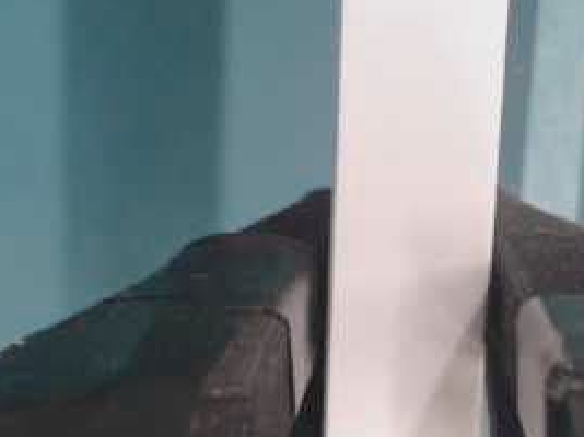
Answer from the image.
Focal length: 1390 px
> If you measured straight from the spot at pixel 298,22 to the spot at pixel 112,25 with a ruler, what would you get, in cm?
Close to 3.8cm.
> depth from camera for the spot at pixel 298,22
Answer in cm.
28.4cm or so.
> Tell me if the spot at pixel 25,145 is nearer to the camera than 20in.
Yep
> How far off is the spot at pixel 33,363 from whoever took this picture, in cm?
10.5cm or so.
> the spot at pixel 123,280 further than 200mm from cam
Yep
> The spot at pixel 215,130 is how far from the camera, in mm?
Close to 291mm.
